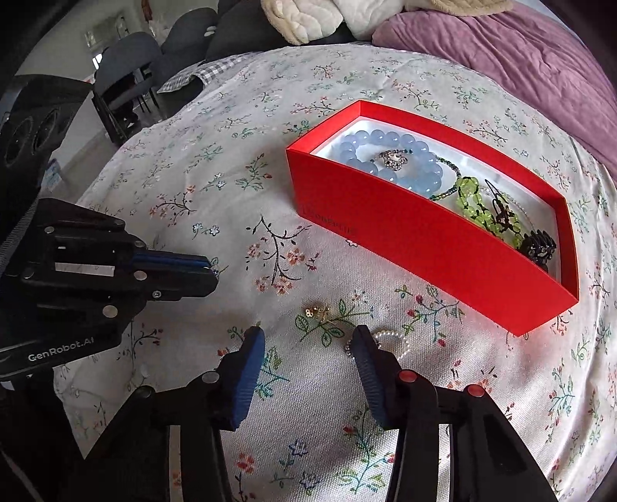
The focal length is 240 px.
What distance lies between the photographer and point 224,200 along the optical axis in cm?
17.7

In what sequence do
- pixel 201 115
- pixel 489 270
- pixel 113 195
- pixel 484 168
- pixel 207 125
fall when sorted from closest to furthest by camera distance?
pixel 489 270
pixel 484 168
pixel 113 195
pixel 207 125
pixel 201 115

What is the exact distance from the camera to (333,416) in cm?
10.1

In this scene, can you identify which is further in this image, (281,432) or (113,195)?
(113,195)

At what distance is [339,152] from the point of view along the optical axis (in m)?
0.138

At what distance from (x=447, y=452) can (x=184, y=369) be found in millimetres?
152

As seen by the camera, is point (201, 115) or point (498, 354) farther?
point (201, 115)

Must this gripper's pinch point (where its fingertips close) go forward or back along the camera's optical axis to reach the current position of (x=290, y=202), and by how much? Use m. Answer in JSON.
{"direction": "forward", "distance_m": 0.042}

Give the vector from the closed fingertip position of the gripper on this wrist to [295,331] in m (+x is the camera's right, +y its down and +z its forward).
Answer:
(-0.008, -0.004, -0.001)

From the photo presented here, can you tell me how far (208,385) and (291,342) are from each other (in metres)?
0.060

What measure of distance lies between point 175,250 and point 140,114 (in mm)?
2906

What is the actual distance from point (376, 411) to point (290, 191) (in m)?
0.158

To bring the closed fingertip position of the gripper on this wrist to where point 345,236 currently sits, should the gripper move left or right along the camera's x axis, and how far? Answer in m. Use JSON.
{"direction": "right", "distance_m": 0.022}

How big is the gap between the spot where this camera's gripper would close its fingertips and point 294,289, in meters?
0.030

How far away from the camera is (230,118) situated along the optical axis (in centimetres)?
26.4

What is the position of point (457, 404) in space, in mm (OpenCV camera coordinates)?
(52, 46, 62)

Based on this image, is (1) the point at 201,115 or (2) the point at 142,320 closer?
(2) the point at 142,320

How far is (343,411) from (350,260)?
0.282ft

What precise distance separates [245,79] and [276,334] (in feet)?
1.736

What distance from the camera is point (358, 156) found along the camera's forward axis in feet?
0.457

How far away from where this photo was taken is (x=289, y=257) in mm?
149

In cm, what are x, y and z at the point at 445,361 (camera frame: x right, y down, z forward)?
(7.2, 4.7, 10.3)

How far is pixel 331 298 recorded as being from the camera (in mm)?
133

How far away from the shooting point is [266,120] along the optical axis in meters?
0.240

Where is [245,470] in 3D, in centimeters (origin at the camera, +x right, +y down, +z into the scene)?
(-3.2, 10.1, 8.7)

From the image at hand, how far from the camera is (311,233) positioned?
0.155 metres

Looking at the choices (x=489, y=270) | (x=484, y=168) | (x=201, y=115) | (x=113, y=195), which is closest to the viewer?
(x=489, y=270)
